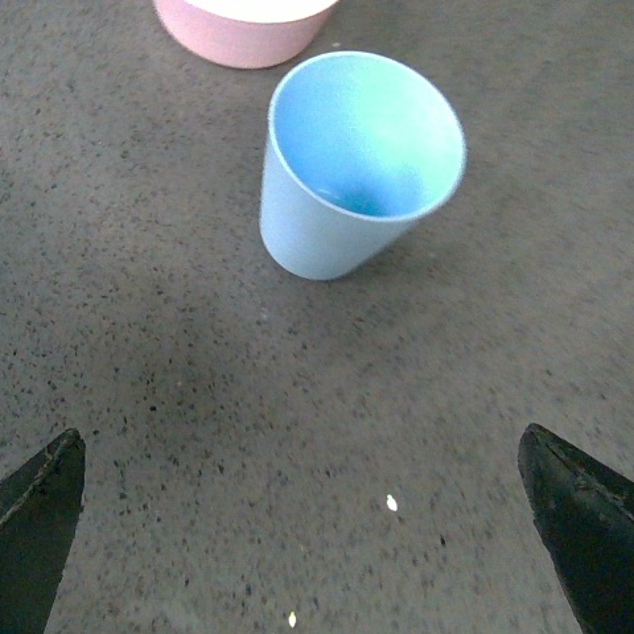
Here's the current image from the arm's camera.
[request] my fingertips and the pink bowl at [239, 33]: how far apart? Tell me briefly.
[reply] Approximately 242 millimetres.
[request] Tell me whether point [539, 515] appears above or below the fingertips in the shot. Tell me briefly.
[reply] Point [539, 515] appears below the fingertips in the shot.
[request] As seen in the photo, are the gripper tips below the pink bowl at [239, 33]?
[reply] Yes.
